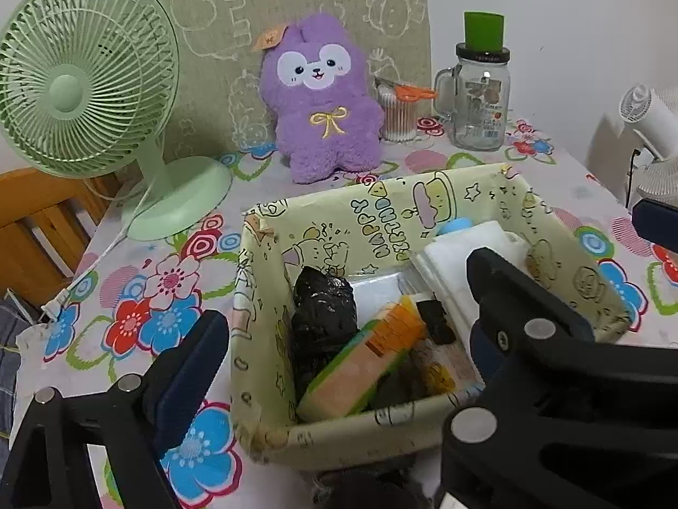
The direct distance between the white tissue pack at 458,256 and the yellow-green cartoon-print fabric box at 371,213 works out to 7 cm.
The breadth of the purple plush rabbit at 325,99 is about 13 cm.
Taking depth into account, the purple plush rabbit at 325,99 and the green desk fan at 88,88 are 26 cm apart.
